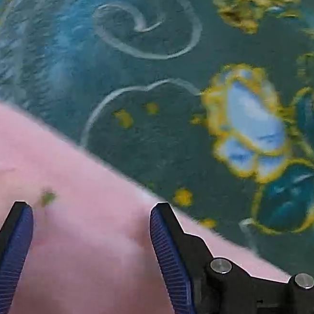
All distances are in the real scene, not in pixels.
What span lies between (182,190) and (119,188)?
0.040 metres

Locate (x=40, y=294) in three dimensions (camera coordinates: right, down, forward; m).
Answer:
(-0.046, 0.061, 0.110)

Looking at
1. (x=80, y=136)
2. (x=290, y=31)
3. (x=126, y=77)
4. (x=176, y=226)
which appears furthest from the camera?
(x=290, y=31)

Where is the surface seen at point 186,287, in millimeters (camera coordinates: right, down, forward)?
(10, 36, 78)

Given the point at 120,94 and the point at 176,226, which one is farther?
the point at 120,94

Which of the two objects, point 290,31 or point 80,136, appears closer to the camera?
point 80,136

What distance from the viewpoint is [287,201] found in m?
0.176

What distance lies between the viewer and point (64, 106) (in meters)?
0.164

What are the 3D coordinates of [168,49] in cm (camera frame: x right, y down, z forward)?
(1.0, -7.4, 19.7)

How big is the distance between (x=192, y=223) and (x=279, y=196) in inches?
2.47

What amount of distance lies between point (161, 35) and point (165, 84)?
43 millimetres

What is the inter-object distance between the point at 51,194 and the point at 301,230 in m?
0.152

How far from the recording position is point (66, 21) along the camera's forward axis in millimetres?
188

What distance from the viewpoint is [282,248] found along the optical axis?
164 millimetres

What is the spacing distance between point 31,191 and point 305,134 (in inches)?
7.31

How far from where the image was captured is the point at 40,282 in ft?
0.368

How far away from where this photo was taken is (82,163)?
0.450ft

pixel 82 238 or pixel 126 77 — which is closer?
pixel 82 238

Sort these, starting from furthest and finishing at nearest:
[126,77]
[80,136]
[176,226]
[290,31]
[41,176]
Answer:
[290,31] → [126,77] → [80,136] → [41,176] → [176,226]

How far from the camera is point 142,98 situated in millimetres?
178

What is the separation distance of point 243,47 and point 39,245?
198 mm

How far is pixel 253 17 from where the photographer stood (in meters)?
0.233

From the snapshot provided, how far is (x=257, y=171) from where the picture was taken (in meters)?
0.178
